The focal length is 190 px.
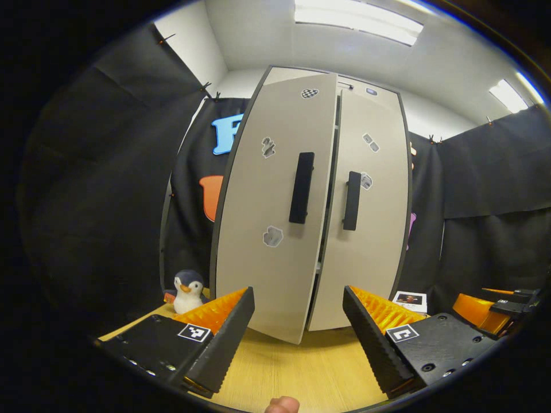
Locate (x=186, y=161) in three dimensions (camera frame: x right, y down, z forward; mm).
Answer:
(-560, -311, 1018)

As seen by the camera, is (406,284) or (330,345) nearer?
(330,345)

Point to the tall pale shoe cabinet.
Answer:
[313, 218]

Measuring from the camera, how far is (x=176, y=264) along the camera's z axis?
93.4cm

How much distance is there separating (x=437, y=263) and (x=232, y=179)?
1.452 metres

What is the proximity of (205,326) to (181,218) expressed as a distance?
3.300ft

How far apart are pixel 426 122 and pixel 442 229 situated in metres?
1.065

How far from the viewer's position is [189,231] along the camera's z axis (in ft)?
3.109

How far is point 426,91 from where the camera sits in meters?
1.050

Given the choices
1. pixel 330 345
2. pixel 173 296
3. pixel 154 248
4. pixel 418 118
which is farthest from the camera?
pixel 418 118

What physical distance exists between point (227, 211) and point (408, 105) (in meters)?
1.742

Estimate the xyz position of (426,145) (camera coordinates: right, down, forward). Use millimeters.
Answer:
(1110, -540, 967)

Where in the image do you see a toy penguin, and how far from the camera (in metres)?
[188,284], 0.510 metres

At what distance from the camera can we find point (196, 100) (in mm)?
1042

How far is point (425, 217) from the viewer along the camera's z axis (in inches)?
36.76

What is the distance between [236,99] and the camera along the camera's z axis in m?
1.201

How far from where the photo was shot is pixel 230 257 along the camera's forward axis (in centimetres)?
43.9

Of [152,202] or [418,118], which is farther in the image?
[418,118]

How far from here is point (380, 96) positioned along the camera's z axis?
538 mm
